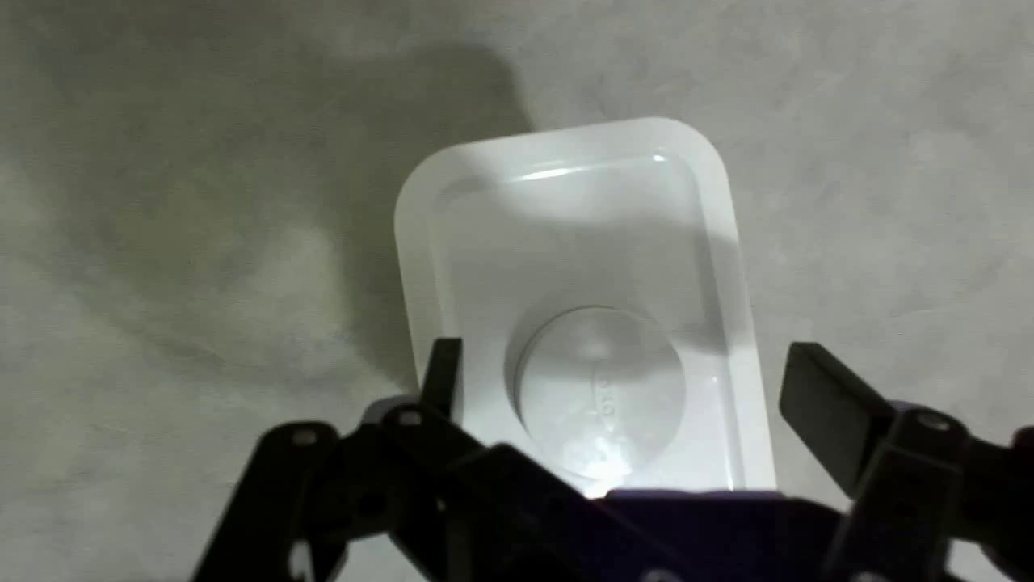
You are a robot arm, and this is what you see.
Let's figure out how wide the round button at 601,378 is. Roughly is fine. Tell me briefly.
The width across the round button at 601,378 works out to 0.05 m.
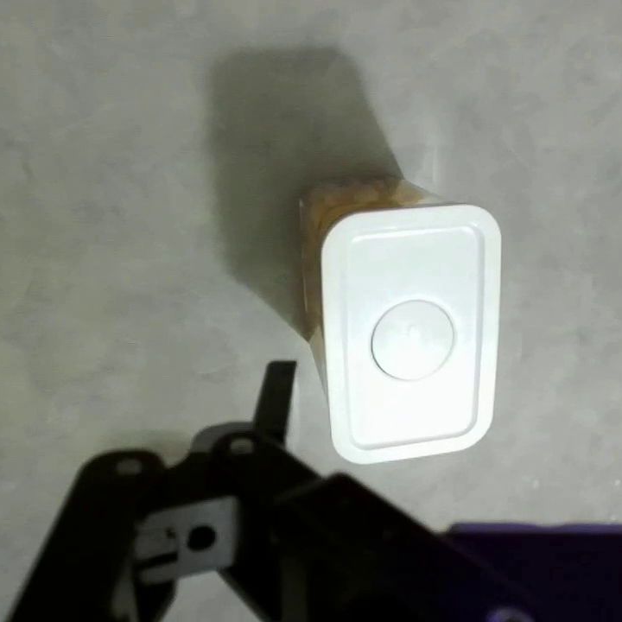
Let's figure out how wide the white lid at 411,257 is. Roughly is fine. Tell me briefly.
The width across the white lid at 411,257 works out to 0.10 m.
